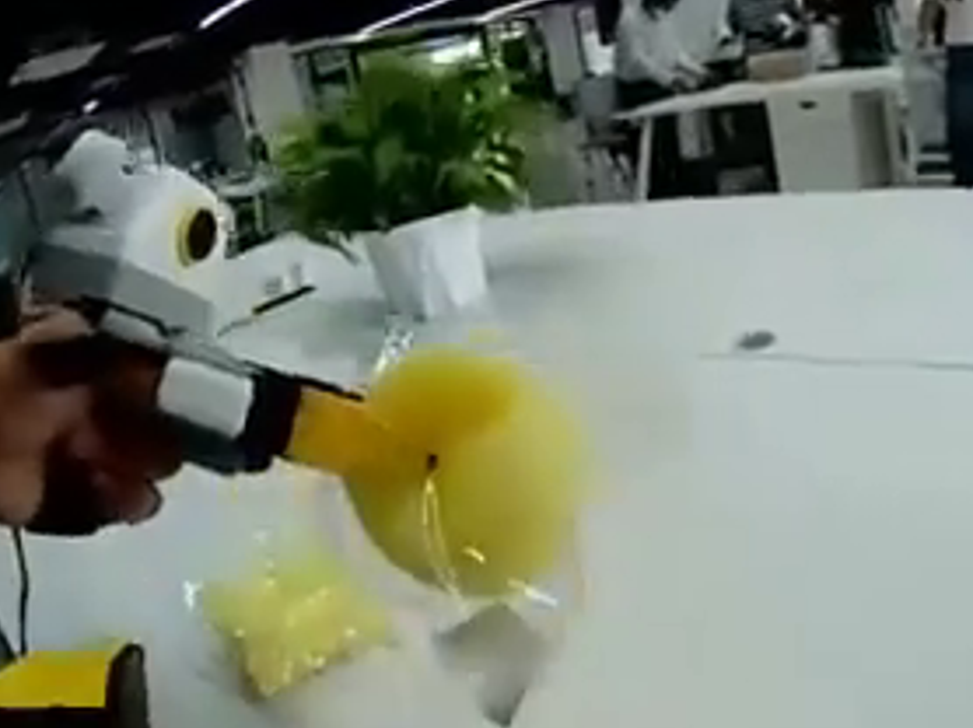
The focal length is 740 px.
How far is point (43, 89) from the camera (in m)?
4.666
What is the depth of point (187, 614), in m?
0.416
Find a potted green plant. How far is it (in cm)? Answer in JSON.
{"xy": [397, 169], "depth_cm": 82.7}
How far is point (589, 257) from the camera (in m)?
1.113
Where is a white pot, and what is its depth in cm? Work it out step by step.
Location: (428, 264)
Edges: (378, 283), (479, 255)
Span in pixels = sqrt((479 - 378)**2 + (283 - 255)**2) = 105 px
True span ~ 13.4 cm
Depth = focal length * true span / span in pixels = 740 * 13.4 / 105 = 94.4 cm
